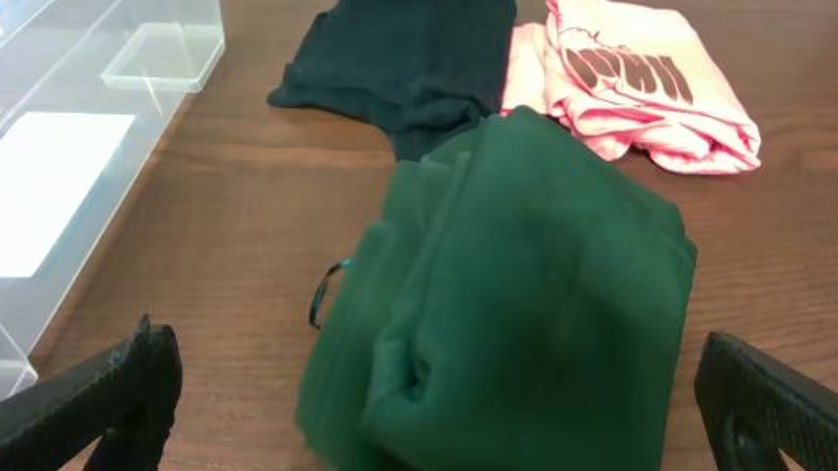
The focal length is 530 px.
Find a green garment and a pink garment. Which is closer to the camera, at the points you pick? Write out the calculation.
Green garment: pixel (491, 366), depth: about 17.0 cm
Pink garment: pixel (612, 70), depth: about 32.3 cm
Compare the depths: 17.0 < 32.3
Closer to the camera: green garment
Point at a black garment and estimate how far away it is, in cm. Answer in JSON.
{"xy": [398, 63], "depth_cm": 36.4}
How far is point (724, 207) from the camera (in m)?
0.308
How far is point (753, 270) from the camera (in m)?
0.277
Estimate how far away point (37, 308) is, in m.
0.232
